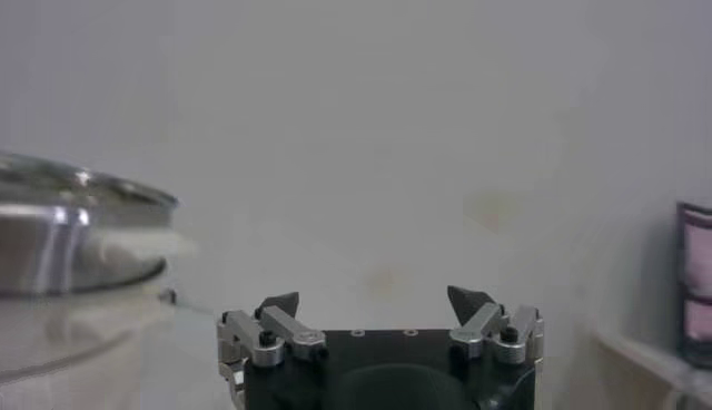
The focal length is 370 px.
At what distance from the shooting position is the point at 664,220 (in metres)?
0.645

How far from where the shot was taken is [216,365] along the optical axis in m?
0.505

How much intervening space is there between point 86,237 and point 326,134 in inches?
17.33

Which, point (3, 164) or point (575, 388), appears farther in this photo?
point (575, 388)

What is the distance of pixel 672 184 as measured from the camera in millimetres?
643

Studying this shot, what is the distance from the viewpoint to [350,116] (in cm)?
65.0

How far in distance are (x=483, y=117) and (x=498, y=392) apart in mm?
586

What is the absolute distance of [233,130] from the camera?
694 mm

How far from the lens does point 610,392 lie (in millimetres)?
650

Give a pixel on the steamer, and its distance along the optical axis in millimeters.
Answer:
(67, 238), 259 millimeters

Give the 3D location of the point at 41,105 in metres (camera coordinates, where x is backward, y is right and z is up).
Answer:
(-0.692, -0.605, 0.203)

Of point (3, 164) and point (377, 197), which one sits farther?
point (377, 197)

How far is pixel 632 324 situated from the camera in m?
0.650

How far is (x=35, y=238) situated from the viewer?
24.5 centimetres

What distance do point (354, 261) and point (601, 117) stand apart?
1.648ft

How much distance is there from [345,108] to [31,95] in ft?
1.979

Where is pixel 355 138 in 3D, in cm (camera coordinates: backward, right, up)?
(-65.0, -0.6, 12.9)
